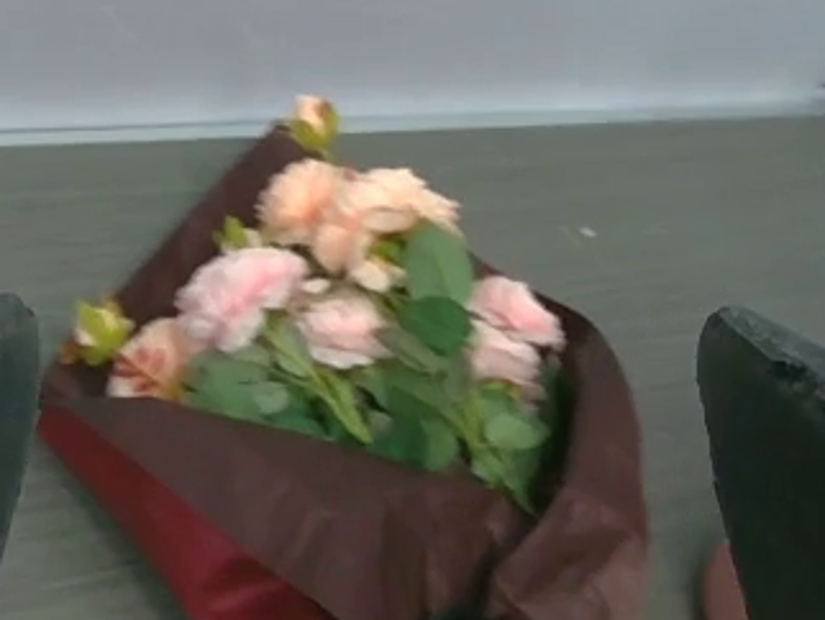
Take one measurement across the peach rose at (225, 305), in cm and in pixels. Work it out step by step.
Actual size ~ 5.9 cm
Endpoints: (194, 341), (275, 249)
Apparent size = sqrt((275 - 194)**2 + (341 - 249)**2) = 123 px
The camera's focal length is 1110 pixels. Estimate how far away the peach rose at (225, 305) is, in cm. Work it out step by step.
Distance = focal length * actual size / apparent size = 1110 * 5.9 / 123 = 53.2 cm
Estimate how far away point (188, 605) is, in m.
0.482
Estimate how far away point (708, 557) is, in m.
0.623
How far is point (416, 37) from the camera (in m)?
0.768
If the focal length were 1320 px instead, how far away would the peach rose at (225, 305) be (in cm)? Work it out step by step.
Distance = focal length * actual size / apparent size = 1320 * 5.9 / 123 = 63.3 cm
